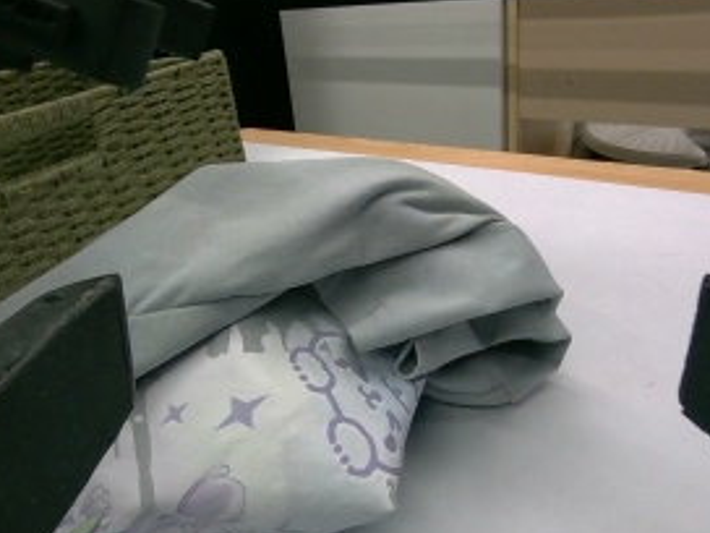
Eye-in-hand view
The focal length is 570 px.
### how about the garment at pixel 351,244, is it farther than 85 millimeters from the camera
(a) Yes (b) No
(a) Yes

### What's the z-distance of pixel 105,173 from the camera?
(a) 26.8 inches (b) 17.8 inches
(b) 17.8 inches

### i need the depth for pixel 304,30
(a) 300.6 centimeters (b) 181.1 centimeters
(b) 181.1 centimeters

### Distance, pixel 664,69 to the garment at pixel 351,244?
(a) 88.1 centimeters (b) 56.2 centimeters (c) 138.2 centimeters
(c) 138.2 centimeters

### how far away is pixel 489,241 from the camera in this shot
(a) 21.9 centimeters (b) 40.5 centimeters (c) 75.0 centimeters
(a) 21.9 centimeters

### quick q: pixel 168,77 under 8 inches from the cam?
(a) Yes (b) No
(b) No

